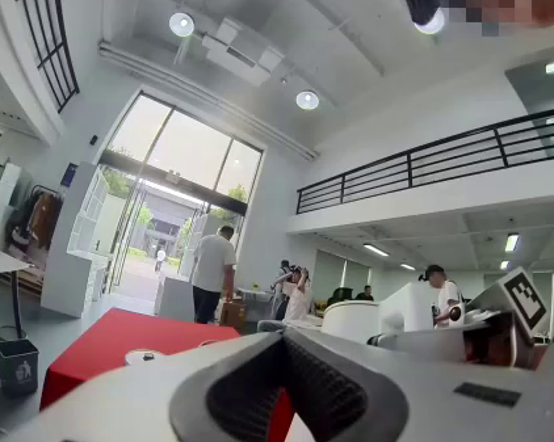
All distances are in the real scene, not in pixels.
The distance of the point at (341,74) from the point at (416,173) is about 2.7 metres.
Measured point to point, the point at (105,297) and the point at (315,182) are 4.9 metres apart.
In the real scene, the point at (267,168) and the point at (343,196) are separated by 2.0 metres, point to point.
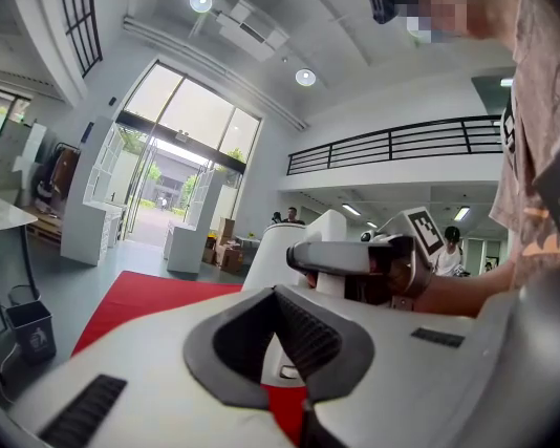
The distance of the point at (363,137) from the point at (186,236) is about 4.0 metres.
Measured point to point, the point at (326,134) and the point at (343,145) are 0.7 metres apart.
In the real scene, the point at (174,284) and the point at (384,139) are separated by 3.8 metres, point to point.
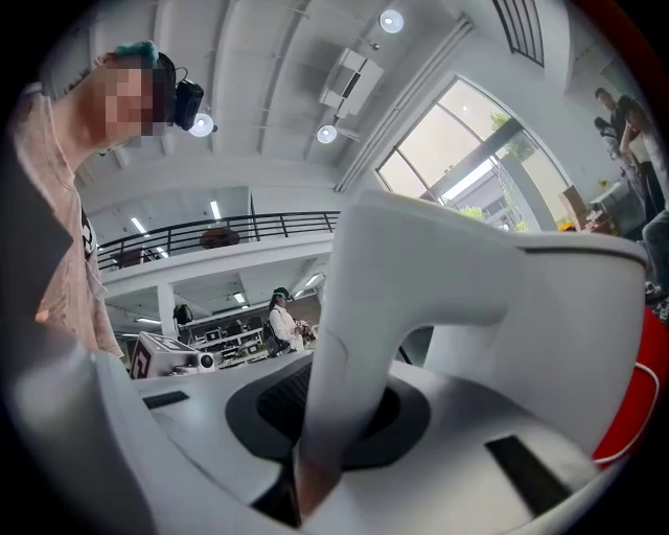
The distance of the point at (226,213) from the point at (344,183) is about 3.9 metres.
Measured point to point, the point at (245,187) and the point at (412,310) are 5.2 metres apart.
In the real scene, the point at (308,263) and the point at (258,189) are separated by 2.3 metres, point to point.
